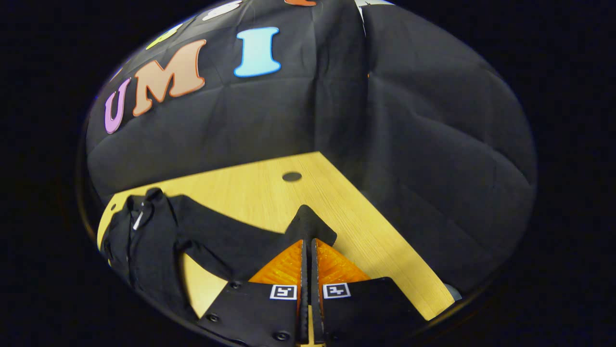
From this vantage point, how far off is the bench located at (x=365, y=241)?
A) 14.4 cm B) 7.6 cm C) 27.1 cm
C)

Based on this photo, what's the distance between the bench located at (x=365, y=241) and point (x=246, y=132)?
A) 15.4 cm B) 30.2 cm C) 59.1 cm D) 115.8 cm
C)

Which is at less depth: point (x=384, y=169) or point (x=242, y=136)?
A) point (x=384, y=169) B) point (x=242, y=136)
B)

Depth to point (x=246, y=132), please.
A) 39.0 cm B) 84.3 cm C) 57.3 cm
C)

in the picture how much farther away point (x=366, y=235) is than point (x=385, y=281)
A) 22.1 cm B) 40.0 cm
A)

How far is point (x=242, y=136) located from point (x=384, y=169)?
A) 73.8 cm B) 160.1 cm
A)

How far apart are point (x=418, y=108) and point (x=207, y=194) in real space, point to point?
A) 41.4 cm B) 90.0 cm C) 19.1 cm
B)

